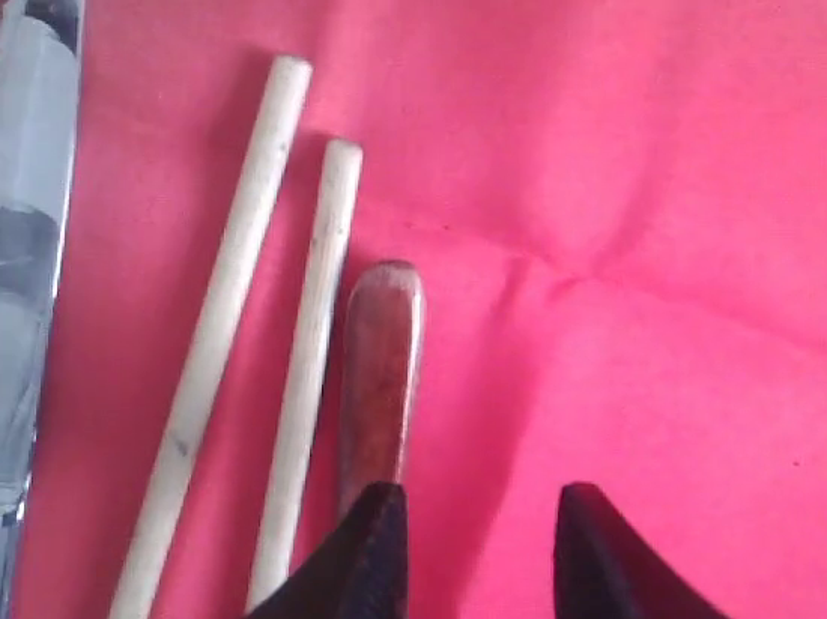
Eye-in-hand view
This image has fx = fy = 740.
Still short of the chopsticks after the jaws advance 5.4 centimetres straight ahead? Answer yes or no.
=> No
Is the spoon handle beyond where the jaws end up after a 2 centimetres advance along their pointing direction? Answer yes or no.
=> Yes
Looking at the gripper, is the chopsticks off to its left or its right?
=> That's left.
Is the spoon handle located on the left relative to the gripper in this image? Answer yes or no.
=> Yes
